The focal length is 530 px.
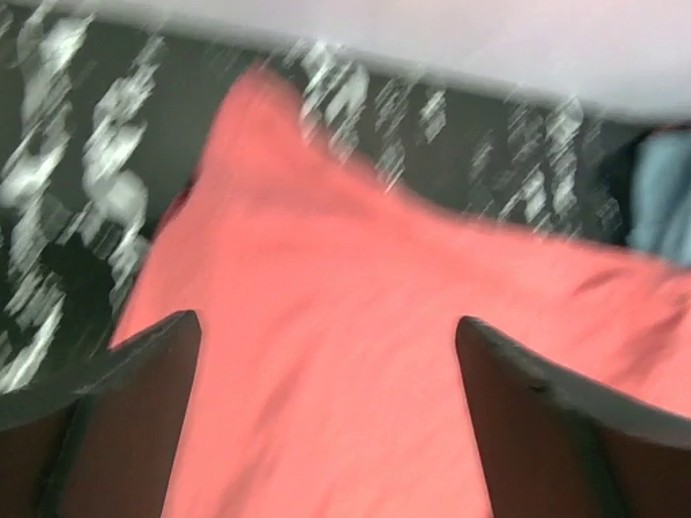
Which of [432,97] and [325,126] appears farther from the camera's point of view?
[432,97]

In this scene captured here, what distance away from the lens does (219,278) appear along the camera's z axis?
304 mm

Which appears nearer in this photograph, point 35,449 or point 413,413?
point 35,449

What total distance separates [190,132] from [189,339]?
19.7cm

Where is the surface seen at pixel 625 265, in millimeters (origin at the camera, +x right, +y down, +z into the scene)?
(238, 5, 449)

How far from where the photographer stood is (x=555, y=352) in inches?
16.46

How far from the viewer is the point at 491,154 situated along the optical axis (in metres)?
0.408

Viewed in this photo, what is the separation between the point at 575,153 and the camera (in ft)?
1.476

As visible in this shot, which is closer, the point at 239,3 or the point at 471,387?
the point at 471,387

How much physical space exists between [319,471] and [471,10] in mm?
285

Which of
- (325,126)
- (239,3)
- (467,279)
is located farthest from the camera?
(467,279)

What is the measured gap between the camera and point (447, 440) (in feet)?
1.204

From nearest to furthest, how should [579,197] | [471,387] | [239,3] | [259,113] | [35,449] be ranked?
[35,449]
[471,387]
[239,3]
[259,113]
[579,197]

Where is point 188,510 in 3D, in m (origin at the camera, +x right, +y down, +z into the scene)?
(-0.087, 0.139, 0.287)

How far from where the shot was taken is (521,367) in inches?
4.09

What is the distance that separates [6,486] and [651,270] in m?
0.490

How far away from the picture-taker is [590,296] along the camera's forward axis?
439mm

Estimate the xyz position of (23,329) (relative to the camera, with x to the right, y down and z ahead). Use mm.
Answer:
(-162, 36, 260)

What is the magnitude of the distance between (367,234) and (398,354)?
8.3 centimetres

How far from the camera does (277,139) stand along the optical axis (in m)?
0.321

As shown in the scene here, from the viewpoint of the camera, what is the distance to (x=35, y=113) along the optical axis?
0.883 ft

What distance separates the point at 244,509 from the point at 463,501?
0.524 feet

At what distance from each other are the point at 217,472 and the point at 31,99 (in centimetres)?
22.6
